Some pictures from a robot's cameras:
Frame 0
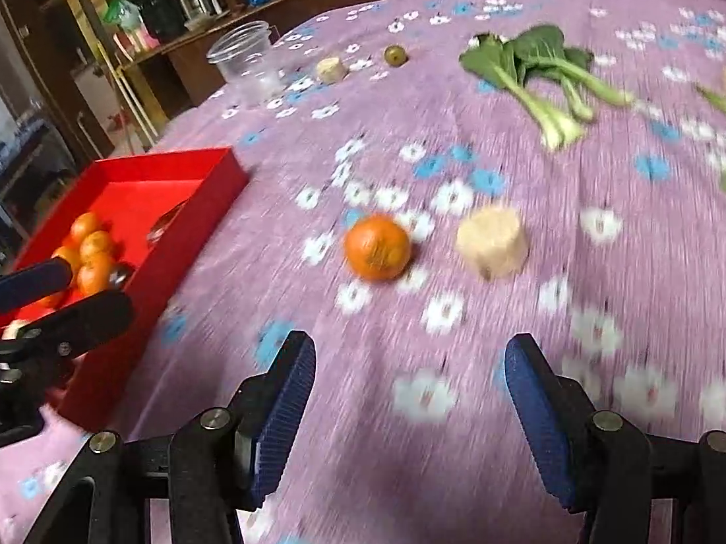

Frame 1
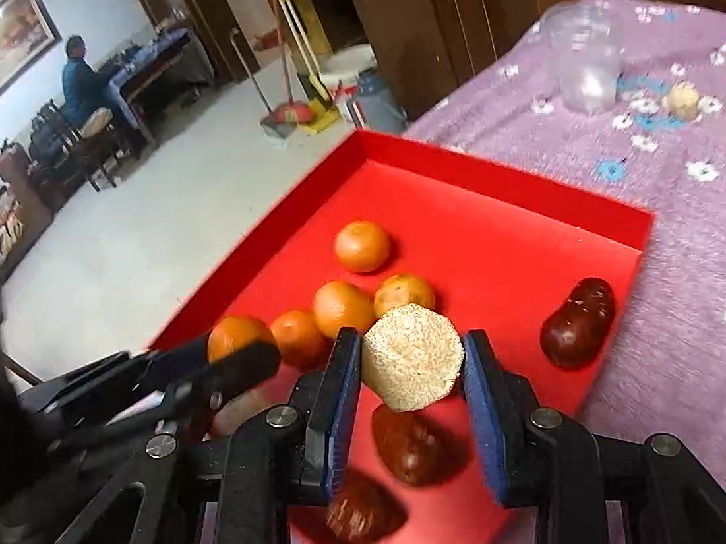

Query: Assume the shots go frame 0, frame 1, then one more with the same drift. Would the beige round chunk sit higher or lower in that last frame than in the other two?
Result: lower
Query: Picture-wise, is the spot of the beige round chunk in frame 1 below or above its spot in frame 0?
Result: below
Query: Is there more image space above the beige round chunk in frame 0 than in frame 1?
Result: no
